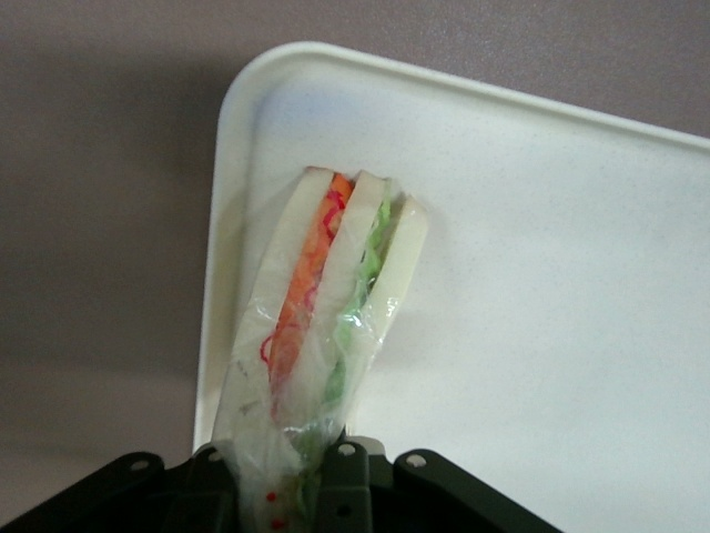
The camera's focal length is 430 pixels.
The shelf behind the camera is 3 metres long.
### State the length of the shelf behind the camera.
3 metres

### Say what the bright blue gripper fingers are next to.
The gripper fingers are black rather than bright blue, and they are at the lower end of a wrapped sandwich.

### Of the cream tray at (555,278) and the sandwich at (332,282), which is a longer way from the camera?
The cream tray.

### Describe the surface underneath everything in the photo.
A plain greyish-brown surface

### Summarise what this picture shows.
A sandwich in clear plastic wrapping lies on a pale cream tray, with black gripper fingers at its lower end.

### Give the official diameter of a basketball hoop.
A standard basketball hoop has an inside diameter of 18 inches, or about 46 centimetres.

